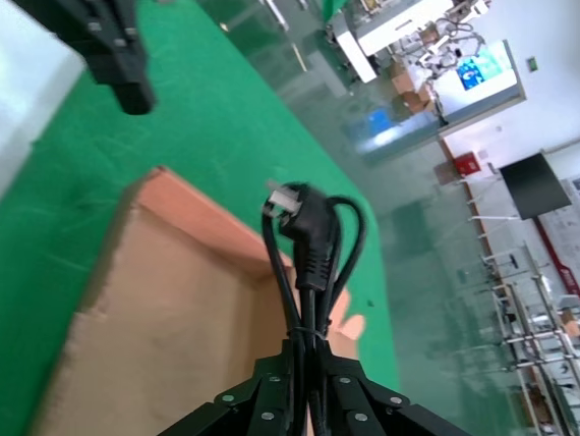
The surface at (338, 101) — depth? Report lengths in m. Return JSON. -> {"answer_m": 3.62}
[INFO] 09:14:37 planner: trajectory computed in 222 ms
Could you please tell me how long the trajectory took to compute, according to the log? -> The trajectory took 222 ms to compute.
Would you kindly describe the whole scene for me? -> A black gripper holds a bundled power cable near an open cardboard box on a green surface. Another black mechanical part is visible at the upper left. The background is a tilted view of a room with a shiny greenish floor, a lit screen, a cluttered desk and some metal racks.
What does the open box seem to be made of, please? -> The box seems to be made of brown cardboard.
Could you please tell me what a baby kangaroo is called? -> A joey
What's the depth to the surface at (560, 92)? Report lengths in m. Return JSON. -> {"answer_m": 5.46}
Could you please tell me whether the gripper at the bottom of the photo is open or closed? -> The gripper is closed around a bundled black cable.
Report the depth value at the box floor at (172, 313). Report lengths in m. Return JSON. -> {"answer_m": 0.34}
